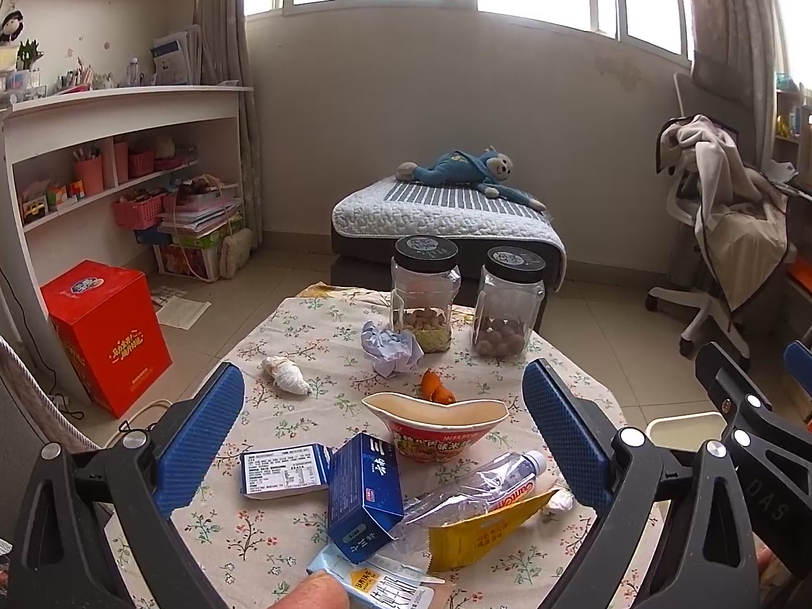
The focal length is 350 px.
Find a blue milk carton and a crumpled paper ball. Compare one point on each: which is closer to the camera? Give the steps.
Blue milk carton: pixel (364, 494), depth: about 24.3 cm
Crumpled paper ball: pixel (390, 348), depth: about 46.1 cm
Compare the depths: 24.3 < 46.1
Answer: blue milk carton
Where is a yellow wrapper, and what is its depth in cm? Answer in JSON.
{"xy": [480, 533], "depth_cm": 24.1}
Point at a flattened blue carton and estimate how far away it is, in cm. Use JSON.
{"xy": [283, 471], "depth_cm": 31.3}
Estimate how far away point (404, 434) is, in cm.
33.2
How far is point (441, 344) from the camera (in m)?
0.532
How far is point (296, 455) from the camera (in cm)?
33.3
